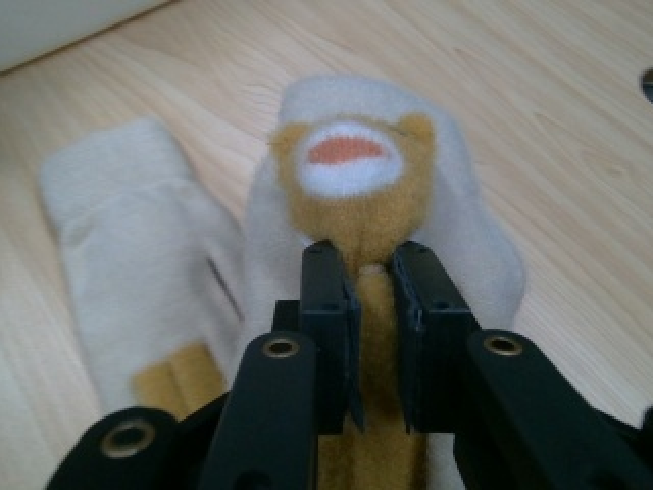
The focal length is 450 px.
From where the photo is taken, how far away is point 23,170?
0.256 meters

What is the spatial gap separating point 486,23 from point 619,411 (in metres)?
0.280

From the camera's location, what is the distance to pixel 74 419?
199mm

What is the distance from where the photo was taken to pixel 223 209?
242 mm

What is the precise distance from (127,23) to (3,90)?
9.5cm

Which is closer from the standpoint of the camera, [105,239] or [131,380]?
[131,380]

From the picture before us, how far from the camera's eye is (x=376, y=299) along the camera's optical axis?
0.304 ft

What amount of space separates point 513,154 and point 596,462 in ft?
0.870

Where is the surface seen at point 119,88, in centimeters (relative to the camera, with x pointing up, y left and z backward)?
(10.2, 13.5, -28.8)

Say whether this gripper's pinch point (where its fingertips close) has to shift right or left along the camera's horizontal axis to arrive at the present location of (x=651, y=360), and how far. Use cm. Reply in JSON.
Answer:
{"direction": "right", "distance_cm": 16.0}

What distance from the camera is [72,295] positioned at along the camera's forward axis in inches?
8.42

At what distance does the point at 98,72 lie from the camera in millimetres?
293

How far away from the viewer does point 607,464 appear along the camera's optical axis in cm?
4.6

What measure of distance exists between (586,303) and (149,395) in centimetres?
22.4

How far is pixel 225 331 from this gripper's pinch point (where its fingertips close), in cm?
10.7

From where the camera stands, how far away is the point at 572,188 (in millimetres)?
273

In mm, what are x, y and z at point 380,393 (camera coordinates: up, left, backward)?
(-30, -11, -89)

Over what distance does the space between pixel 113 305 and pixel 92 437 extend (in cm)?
16.5

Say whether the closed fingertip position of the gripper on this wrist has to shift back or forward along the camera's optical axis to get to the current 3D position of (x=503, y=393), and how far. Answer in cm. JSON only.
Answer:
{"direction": "back", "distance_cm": 5.5}

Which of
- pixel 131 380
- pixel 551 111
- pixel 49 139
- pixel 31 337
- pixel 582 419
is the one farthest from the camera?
pixel 551 111

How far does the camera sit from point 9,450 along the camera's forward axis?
19.2cm

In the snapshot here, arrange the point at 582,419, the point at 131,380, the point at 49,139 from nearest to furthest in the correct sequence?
1. the point at 582,419
2. the point at 131,380
3. the point at 49,139

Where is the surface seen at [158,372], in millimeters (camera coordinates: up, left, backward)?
(-53, 70, -185)

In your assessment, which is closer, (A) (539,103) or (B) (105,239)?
(B) (105,239)

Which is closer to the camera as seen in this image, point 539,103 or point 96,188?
point 96,188

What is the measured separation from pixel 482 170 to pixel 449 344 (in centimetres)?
22.3

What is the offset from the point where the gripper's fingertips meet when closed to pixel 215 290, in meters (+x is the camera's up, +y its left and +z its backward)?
(-0.015, 0.061, -0.097)
